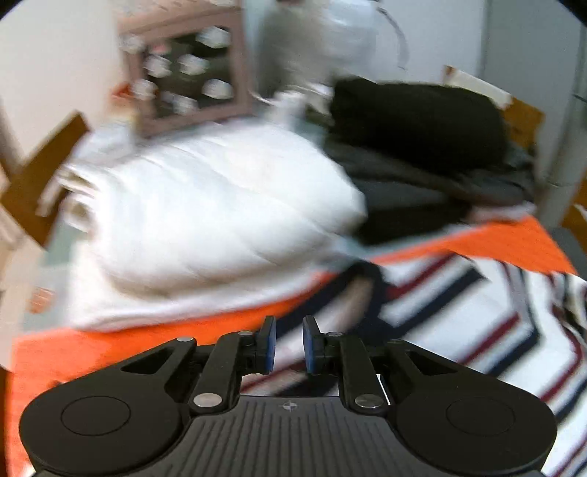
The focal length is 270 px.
deeper of the surface at x=300, y=101 and the surface at x=182, y=321: the surface at x=300, y=101
the surface at x=172, y=400 depth estimate: 5.6 centimetres
camera depth of the surface at x=238, y=173: 21.6 centimetres
which nearer the surface at x=466, y=169 vs the surface at x=310, y=80: the surface at x=466, y=169
est. distance the surface at x=466, y=169 to the surface at x=310, y=80: 39.9 centimetres
